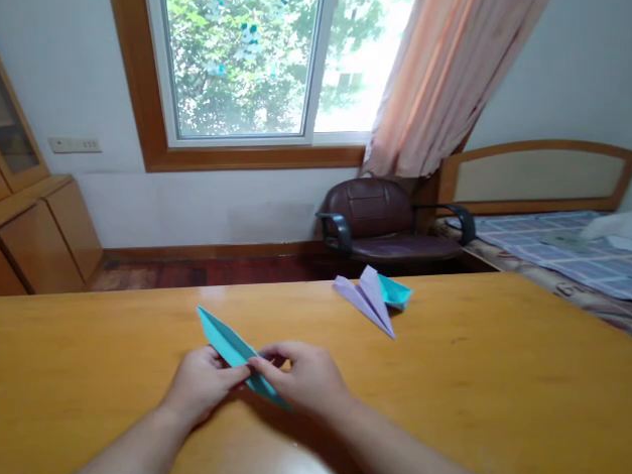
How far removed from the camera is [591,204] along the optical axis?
2.243 meters

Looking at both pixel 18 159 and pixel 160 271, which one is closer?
pixel 18 159

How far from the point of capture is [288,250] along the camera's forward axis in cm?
209.1

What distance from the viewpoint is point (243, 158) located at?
5.590 ft

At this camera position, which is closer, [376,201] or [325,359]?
[325,359]

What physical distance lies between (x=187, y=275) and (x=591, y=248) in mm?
1913

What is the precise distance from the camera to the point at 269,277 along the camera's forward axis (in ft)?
6.008

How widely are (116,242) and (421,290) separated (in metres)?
1.775

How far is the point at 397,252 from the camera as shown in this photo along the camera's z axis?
1.529 m

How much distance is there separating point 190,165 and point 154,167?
0.188 m

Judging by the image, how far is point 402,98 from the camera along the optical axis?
5.490ft

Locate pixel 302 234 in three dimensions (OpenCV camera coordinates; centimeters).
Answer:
(-9.6, -2.2, 205.5)

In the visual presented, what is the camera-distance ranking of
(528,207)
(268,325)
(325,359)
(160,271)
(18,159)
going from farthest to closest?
1. (528,207)
2. (160,271)
3. (18,159)
4. (268,325)
5. (325,359)

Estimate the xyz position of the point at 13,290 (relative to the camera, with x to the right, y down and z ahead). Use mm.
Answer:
(-1027, 235, 838)

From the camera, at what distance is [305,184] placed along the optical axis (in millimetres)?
1915

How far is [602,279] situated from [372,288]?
122.7 centimetres

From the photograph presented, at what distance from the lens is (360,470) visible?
293 mm

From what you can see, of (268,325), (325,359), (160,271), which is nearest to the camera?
(325,359)

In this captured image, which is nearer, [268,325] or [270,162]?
[268,325]

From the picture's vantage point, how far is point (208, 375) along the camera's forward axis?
0.321 m

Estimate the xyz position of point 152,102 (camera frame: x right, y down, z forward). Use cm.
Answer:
(-73.8, -82.2, 137.4)

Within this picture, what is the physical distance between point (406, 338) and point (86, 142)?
5.623ft

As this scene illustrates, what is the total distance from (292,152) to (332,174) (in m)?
0.304
